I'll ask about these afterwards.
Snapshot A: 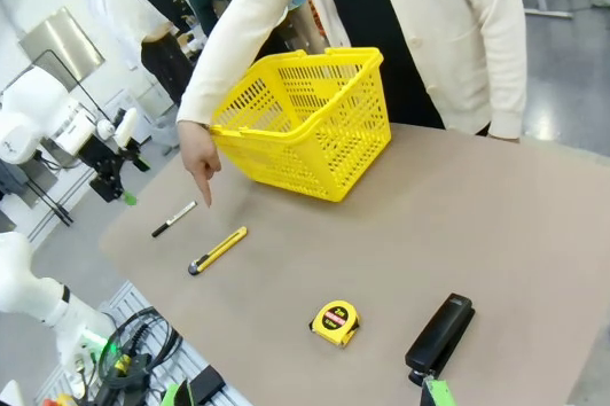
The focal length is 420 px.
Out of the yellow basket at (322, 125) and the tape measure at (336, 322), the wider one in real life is the yellow basket.
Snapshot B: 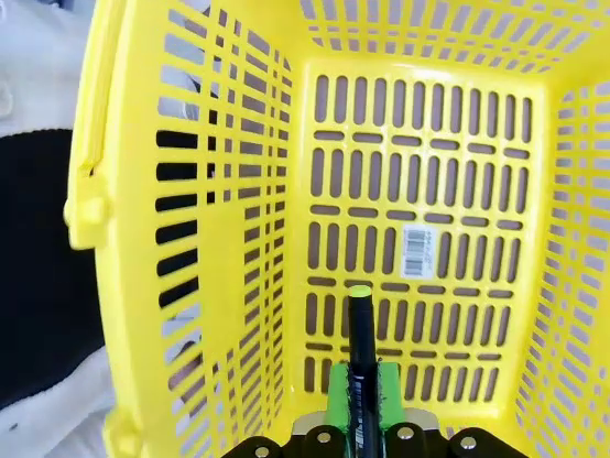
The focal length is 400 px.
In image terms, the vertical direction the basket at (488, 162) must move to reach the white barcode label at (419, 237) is down.
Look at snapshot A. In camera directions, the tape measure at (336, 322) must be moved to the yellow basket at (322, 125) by 0.015m left, 0.295m up and 0.057m forward.
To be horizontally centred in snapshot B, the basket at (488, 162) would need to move left.
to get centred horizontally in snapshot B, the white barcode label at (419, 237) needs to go left.
